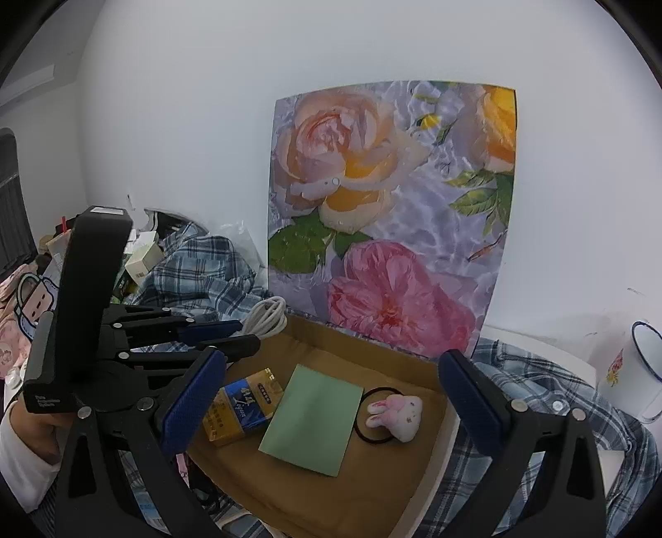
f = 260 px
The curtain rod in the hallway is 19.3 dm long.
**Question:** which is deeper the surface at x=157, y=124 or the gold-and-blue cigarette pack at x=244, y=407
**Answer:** the surface at x=157, y=124

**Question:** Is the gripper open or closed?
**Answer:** It's open.

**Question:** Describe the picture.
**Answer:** An open black gripper reaches over a box lid holding a few small items on plaid fabric, with a floral panel standing behind it against a white wall.

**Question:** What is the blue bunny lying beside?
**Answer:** The bunny is pink, beside a black hair tie.

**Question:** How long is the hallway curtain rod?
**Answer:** The hallway curtain rod is 19.3 dm long.

